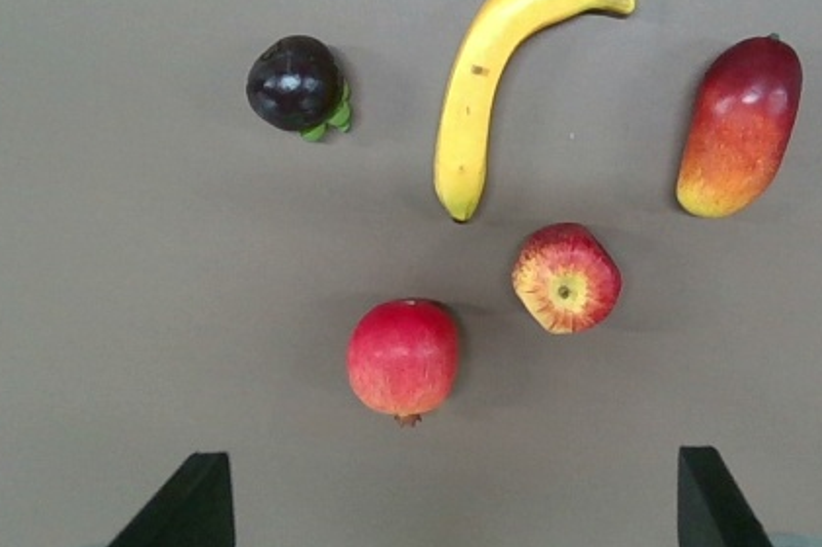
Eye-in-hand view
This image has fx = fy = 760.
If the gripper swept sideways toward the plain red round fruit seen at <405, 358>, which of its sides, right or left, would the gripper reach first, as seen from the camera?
right
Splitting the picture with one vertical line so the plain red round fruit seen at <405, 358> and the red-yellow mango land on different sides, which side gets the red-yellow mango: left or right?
right
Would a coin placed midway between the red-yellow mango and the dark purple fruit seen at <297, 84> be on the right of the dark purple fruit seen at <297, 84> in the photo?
yes
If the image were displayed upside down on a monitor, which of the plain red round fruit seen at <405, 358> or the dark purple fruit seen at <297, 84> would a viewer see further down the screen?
the dark purple fruit
